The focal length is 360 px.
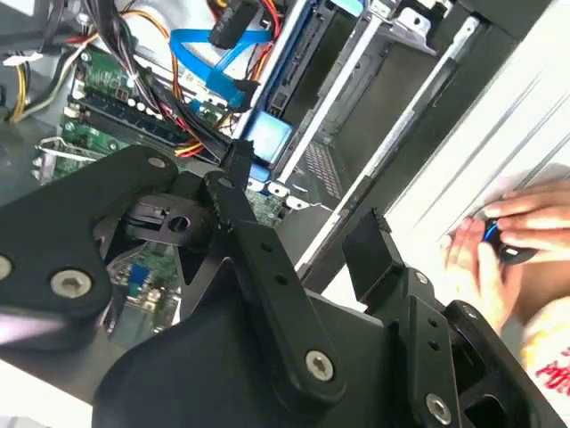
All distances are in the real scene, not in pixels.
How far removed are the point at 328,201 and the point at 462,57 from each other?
11.5 centimetres

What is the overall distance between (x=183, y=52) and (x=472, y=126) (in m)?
0.324

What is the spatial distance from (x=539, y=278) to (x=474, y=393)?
1.979 feet

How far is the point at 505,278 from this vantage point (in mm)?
437

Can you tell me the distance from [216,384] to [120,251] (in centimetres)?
4.7

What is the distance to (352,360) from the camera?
7.5cm

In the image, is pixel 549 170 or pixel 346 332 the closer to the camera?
pixel 346 332

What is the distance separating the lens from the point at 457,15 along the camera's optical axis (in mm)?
170

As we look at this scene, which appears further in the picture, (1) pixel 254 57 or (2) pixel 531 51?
(2) pixel 531 51

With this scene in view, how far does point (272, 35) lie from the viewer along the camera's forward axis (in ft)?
0.796

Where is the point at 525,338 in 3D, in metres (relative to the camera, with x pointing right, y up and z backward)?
(0.415, -0.215, -0.597)

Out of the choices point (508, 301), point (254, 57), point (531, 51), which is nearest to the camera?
point (254, 57)

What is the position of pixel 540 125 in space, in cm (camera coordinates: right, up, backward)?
(27.7, 9.4, -37.7)

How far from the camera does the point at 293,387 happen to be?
0.057 metres

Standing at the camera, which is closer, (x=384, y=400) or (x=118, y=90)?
(x=384, y=400)

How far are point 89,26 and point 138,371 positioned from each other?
12.58 inches

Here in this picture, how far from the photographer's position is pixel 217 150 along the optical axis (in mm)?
285

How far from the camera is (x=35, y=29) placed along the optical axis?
0.234 m

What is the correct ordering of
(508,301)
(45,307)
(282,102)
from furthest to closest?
(508,301) → (282,102) → (45,307)

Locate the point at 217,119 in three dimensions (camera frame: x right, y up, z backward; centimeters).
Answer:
(-5.7, 8.1, -30.8)

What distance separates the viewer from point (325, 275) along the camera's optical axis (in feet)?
0.807

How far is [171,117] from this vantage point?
289 mm

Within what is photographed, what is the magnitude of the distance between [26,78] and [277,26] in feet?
0.746
